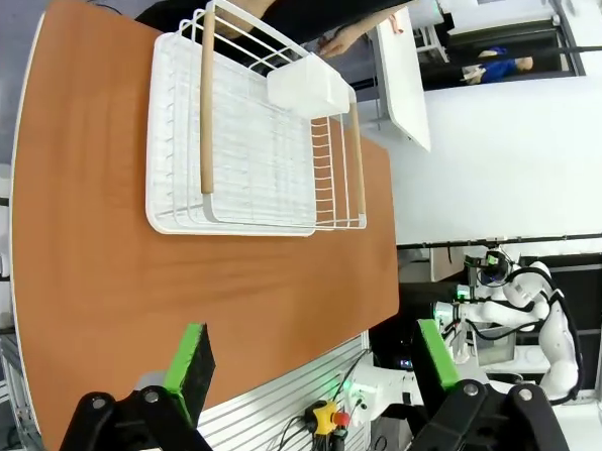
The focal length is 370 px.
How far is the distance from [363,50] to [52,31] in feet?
8.906

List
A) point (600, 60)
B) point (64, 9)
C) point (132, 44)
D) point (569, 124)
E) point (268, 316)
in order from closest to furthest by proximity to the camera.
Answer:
point (64, 9)
point (132, 44)
point (268, 316)
point (569, 124)
point (600, 60)

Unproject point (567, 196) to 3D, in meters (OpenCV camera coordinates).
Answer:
(1.593, -0.181, 1.786)

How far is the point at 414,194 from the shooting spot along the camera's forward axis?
2.253 metres

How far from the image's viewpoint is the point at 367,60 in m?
2.645

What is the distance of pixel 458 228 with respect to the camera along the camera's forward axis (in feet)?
7.049

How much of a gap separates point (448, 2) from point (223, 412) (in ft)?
10.161

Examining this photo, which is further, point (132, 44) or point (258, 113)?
point (258, 113)

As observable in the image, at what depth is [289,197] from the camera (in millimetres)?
733

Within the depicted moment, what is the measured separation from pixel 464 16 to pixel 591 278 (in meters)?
2.629

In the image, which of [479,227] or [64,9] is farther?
[479,227]

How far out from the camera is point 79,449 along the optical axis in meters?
0.073

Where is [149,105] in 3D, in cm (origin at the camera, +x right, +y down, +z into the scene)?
(-20.7, -16.5, 45.5)

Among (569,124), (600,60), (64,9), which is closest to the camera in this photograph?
(64,9)

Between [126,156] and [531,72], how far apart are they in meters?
2.993

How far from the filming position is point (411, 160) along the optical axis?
224.2 cm

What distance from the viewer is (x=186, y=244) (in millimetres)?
506

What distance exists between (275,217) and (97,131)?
37.0 cm

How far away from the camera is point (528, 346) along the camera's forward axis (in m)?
2.391

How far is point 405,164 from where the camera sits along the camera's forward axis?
2263 millimetres

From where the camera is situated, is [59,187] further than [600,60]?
No

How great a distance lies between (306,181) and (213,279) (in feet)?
1.124

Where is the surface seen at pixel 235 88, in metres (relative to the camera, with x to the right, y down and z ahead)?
(-0.118, -0.247, 0.623)
